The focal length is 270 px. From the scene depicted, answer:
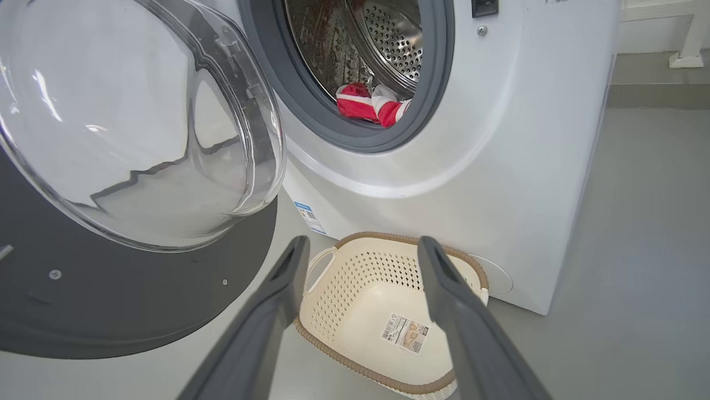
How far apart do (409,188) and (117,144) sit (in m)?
0.353

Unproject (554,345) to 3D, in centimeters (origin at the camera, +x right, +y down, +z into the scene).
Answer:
(32.4, 19.5, 42.9)

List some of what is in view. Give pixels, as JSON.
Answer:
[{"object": "basket", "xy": [344, 355]}]

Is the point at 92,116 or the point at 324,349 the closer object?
the point at 92,116

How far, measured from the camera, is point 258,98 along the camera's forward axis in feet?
1.130

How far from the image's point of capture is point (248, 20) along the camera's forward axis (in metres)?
0.401

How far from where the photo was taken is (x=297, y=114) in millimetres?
488

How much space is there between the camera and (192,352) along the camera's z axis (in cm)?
65.3

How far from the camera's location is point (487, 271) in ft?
1.460

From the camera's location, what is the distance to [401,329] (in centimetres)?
52.5

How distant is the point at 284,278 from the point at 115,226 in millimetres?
228

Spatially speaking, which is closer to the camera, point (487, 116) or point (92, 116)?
point (92, 116)

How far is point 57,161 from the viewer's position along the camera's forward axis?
184mm

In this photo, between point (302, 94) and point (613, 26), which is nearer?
point (613, 26)

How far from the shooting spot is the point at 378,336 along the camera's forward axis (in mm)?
531

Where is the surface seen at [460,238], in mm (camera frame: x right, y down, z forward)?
(167, 22, 428)

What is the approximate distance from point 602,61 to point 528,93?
0.054 metres

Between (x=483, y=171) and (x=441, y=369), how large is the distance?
0.333 metres
